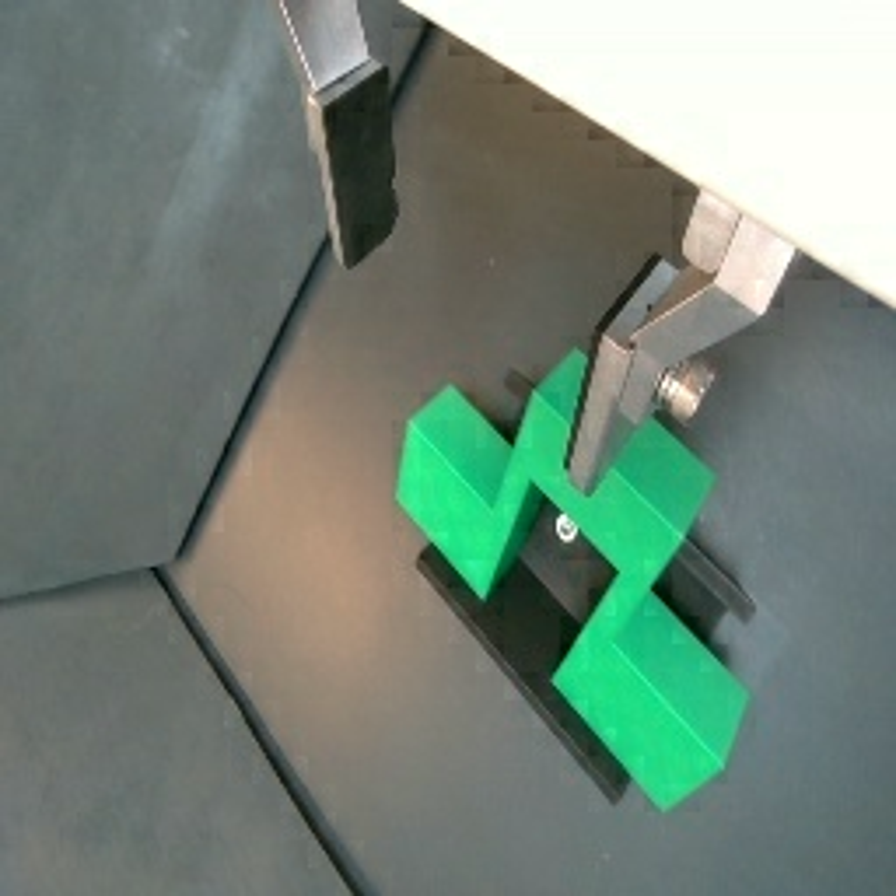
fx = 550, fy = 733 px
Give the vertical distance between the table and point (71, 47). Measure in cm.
10.5 centimeters

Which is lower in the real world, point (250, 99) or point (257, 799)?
point (257, 799)

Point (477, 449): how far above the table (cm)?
4.6 centimeters

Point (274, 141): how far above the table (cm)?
3.8 centimeters

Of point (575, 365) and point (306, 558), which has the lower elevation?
point (306, 558)

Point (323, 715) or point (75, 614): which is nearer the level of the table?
point (323, 715)

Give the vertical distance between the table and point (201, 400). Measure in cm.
2.4 centimeters

